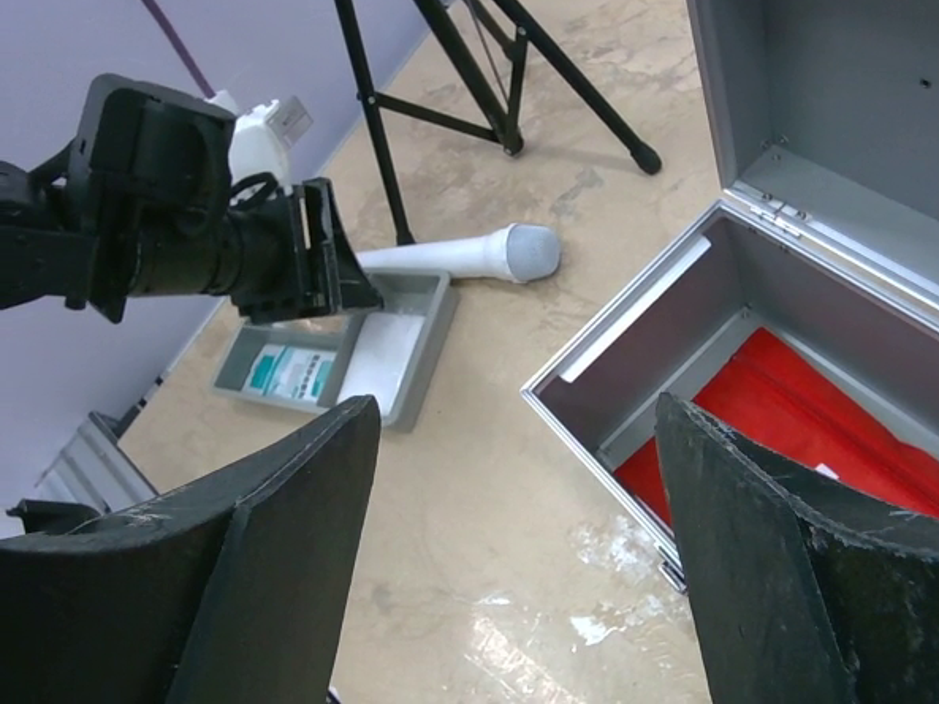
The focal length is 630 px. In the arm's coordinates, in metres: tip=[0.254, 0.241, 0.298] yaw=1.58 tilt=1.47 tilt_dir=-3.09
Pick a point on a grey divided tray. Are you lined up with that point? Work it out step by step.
Grey divided tray: pixel (385, 348)
Going straight down, the gripper lands at: (718, 605)
Error right in the picture ≈ -0.237 m
Error up in the picture ≈ 0.219 m
Picture right, in the arm's axes = (cos(yaw), sin(yaw)) = (cos(1.58), sin(1.58)) = (-0.009, 1.000)
Picture up, in the arm's axes = (-sin(yaw), cos(yaw)) = (-1.000, -0.009)
Move = error right × picture right + error up × picture up = -0.237 × (-0.009, 1.000) + 0.219 × (-1.000, -0.009) = (-0.217, -0.239) m
Target = tip + move = (0.254, 0.241) + (-0.217, -0.239) = (0.037, 0.002) m
Length of the move = √((-0.217)² + (-0.239)²) = 0.323 m
Lined up (within 0.02 m)? 0.323 ≥ 0.02, so no
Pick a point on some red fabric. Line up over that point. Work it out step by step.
Red fabric: pixel (768, 394)
Going straight down, the gripper lands at: (718, 605)
Error right in the picture ≈ 0.055 m
Error up in the picture ≈ 0.107 m
Picture right, in the arm's axes = (cos(yaw), sin(yaw)) = (cos(1.58), sin(1.58)) = (-0.009, 1.000)
Picture up, in the arm's axes = (-sin(yaw), cos(yaw)) = (-1.000, -0.009)
Move = error right × picture right + error up × picture up = 0.055 × (-0.009, 1.000) + 0.107 × (-1.000, -0.009) = (-0.107, 0.054) m
Target = tip + move = (0.254, 0.241) + (-0.107, 0.054) = (0.147, 0.295) m
Length of the move = √((-0.107)² + 0.054²) = 0.120 m
Lined up before the move (within 0.02 m)? 0.120 ≥ 0.02, so no
